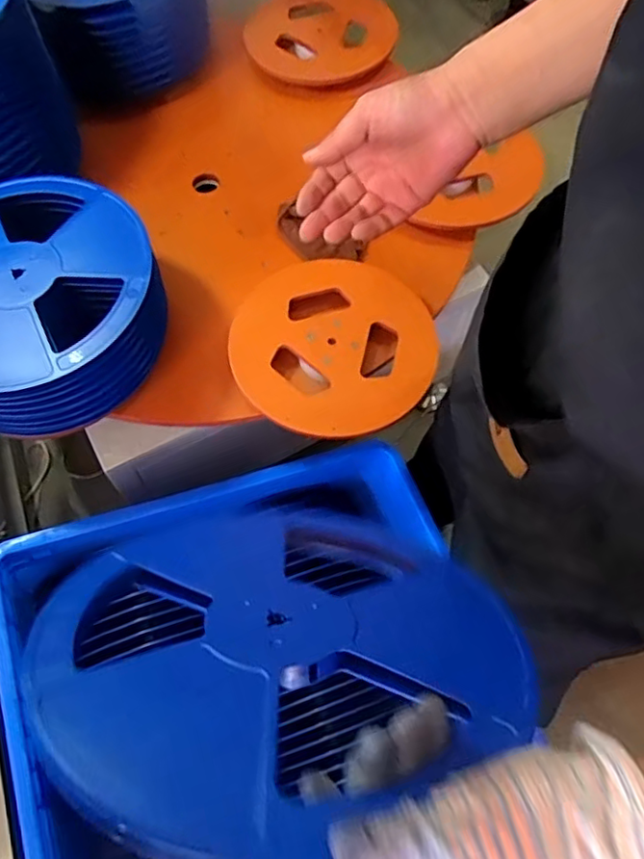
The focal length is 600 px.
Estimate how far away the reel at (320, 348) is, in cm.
80.4
